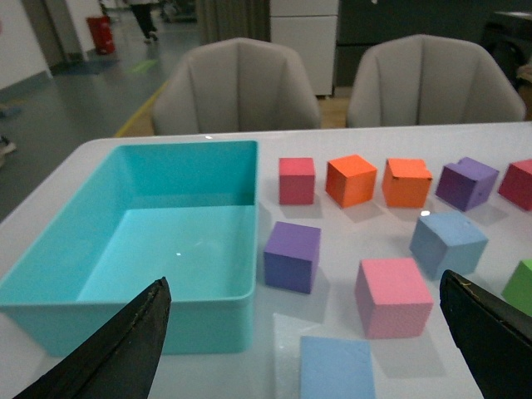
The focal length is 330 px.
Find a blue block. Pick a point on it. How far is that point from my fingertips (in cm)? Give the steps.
Where the fingertips would meet: pixel (295, 274), depth: about 10.2 cm
Blue block: pixel (337, 370), depth: about 27.2 cm
Ahead = object depth - fingertip depth = 27.2 - 10.2 = 17.0 cm
Right of the fingertips: about 5.0 cm
Down from the fingertips: about 11.5 cm
Distance = sqrt(ahead^2 + right^2 + down^2) = sqrt(17.0^2 + 5.0^2 + 11.5^2) = 21.1 cm
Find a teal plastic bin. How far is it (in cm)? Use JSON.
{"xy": [163, 209], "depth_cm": 57.0}
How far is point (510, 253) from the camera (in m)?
0.459
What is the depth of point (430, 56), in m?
0.959
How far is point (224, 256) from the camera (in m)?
0.474
